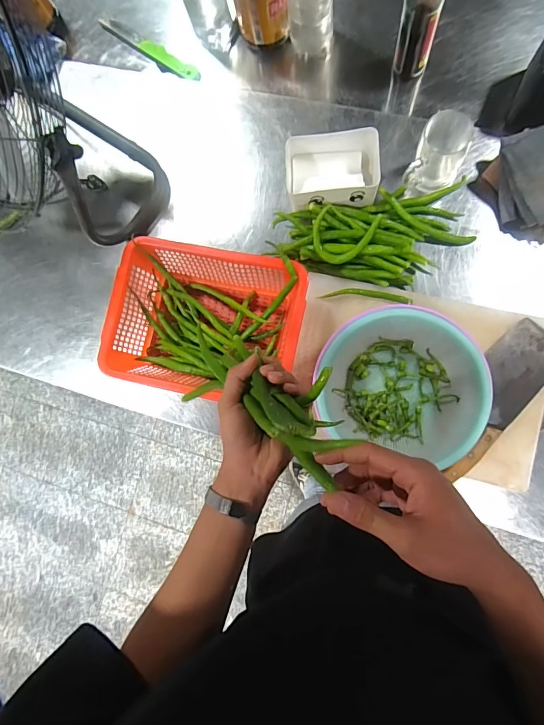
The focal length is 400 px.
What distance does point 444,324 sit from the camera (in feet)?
1.994

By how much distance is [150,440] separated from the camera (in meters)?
1.613

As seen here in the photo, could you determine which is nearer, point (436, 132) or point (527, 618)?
point (527, 618)

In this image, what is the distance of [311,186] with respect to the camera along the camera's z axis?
2.490 feet

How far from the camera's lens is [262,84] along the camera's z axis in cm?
94.1

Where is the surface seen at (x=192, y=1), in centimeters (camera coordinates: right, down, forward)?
(-15.4, -70.2, 77.8)

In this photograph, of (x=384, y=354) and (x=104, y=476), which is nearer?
(x=384, y=354)

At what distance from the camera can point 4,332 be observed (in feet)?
2.861

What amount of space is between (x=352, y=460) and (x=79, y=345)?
682mm

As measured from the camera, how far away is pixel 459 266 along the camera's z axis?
0.733 meters

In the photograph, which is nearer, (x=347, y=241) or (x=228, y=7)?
(x=347, y=241)

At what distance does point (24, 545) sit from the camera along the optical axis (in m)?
1.644

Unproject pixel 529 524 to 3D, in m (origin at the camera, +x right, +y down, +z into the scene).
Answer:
(0.437, 0.275, 0.678)

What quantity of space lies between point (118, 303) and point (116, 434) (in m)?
1.073

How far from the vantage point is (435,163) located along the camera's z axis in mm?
731

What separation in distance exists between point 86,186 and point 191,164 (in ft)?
0.799

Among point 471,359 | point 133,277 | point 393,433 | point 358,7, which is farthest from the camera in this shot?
point 358,7

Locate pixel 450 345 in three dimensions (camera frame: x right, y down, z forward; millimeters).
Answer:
(282, -27, 634)

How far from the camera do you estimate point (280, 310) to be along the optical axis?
76.7cm

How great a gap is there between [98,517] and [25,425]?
1.667 feet

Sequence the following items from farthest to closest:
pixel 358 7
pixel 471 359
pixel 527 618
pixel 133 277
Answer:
pixel 358 7, pixel 133 277, pixel 471 359, pixel 527 618

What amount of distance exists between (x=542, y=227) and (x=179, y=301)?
657 mm

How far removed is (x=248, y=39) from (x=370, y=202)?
1.591ft
